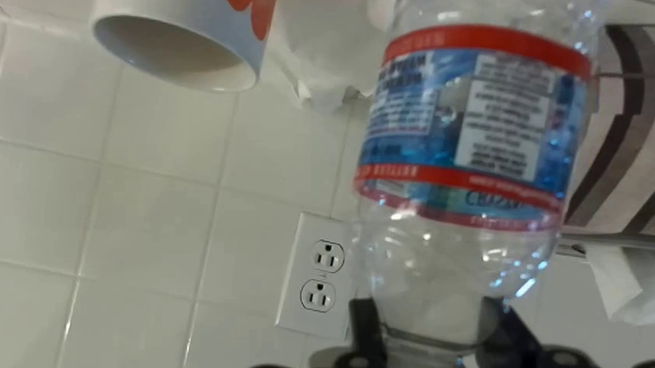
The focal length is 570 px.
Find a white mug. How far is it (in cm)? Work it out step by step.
Location: (173, 17)
Endpoints: (93, 36), (266, 36)
Size in the image = 266 - 93 = 173 px
True size ~ 8.1 cm
Distance = focal length * true size / size in the image = 570 * 8.1 / 173 = 26.7 cm
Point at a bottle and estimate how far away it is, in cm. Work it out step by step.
Location: (469, 148)
Endpoints: (359, 160), (562, 204)
Size in the image = sqrt((562 - 359)**2 + (204 - 160)**2) = 208 px
True size ~ 5.3 cm
Distance = focal length * true size / size in the image = 570 * 5.3 / 208 = 14.5 cm
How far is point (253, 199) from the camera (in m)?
0.541
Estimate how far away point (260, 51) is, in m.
0.284
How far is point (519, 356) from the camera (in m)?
0.134
